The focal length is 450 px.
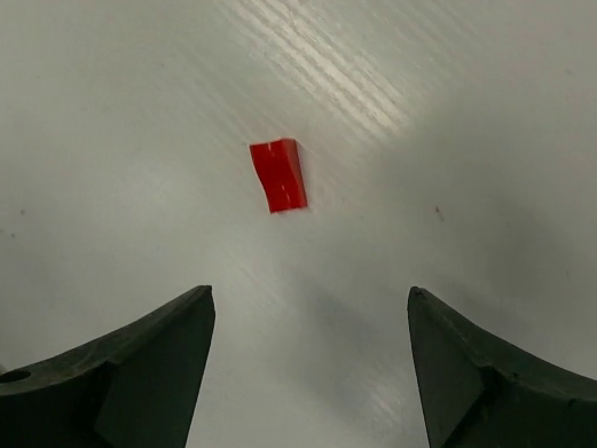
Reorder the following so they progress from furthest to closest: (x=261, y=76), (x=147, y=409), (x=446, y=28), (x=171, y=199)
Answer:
(x=171, y=199) → (x=261, y=76) → (x=446, y=28) → (x=147, y=409)

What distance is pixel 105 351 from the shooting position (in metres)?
0.092

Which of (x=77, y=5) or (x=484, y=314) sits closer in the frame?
(x=484, y=314)

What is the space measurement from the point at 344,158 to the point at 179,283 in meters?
0.106

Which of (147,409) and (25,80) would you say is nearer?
(147,409)

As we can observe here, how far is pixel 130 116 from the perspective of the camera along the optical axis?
8.89 inches

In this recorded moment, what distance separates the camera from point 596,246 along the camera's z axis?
0.183m

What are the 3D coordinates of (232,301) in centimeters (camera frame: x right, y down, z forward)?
(-3.3, 4.0, 22.9)

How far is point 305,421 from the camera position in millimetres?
231

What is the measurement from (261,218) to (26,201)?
132 millimetres

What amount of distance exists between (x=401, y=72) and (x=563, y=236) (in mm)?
99

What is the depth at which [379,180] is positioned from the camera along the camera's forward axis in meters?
0.201

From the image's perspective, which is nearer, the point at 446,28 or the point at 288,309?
the point at 446,28

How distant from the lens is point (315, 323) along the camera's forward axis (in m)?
0.220

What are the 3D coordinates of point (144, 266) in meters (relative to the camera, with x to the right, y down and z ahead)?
(-0.080, 0.022, 0.238)

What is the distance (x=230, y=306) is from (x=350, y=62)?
0.130 m

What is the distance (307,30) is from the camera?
0.652 feet

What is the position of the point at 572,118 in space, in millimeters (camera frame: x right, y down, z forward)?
(112, -43, 178)

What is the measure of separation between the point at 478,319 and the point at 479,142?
0.080m

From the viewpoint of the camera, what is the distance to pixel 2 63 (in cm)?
23.8

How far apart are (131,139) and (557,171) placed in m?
0.197

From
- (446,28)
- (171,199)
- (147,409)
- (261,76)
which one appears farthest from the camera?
(171,199)

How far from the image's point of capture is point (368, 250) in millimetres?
208
